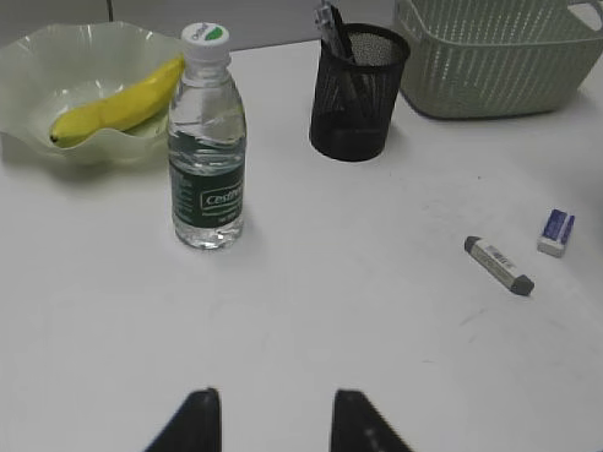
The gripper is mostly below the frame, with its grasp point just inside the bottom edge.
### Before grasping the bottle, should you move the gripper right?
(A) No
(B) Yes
(A)

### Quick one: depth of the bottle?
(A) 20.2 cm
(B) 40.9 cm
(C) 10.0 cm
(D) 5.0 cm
(B)

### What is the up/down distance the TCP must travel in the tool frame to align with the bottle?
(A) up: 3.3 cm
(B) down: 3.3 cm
(A)

